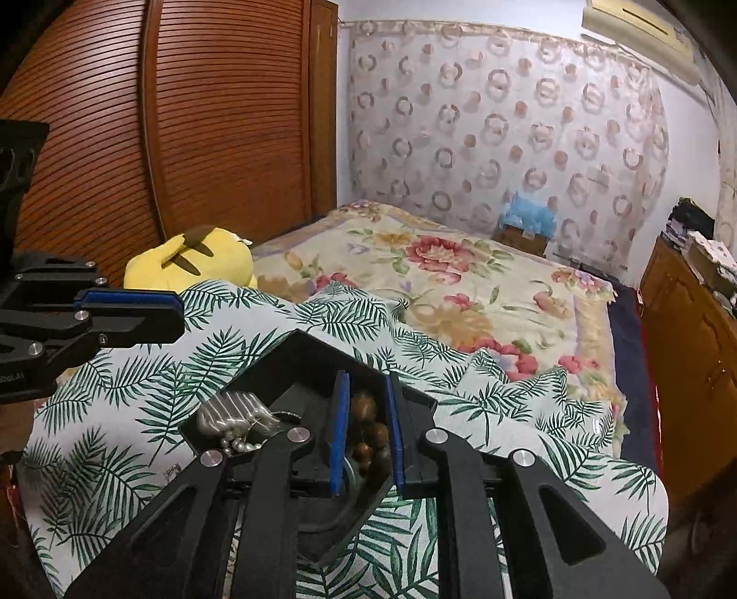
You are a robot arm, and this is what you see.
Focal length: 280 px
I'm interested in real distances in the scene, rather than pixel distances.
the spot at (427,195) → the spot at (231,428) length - 2.026 metres
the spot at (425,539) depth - 0.142 metres
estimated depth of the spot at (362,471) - 0.176 metres
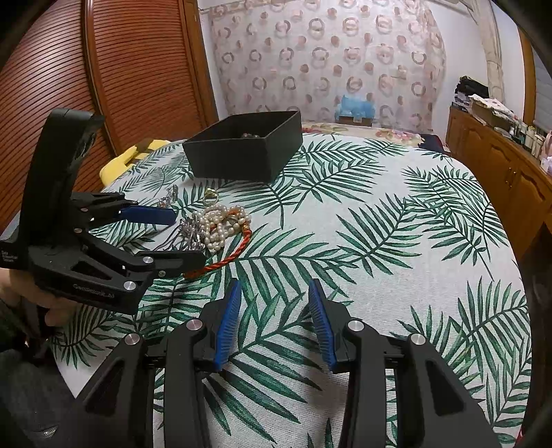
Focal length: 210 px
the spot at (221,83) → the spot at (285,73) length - 0.728 metres
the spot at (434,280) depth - 0.123 metres
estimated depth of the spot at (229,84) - 1.860 metres
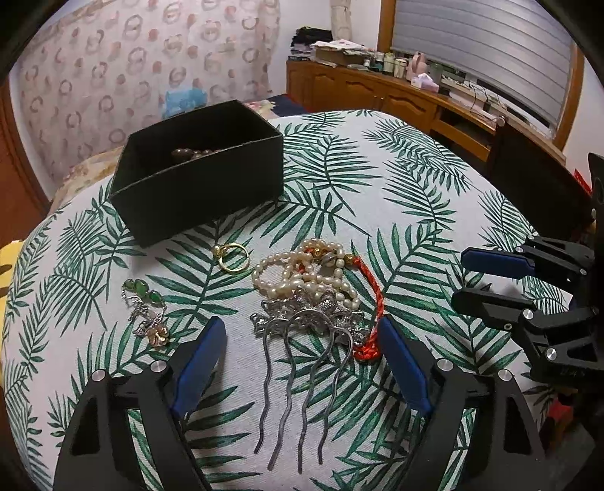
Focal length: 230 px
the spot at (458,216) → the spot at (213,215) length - 0.224 metres
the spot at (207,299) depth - 0.133 metres
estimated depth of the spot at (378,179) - 0.214 metres
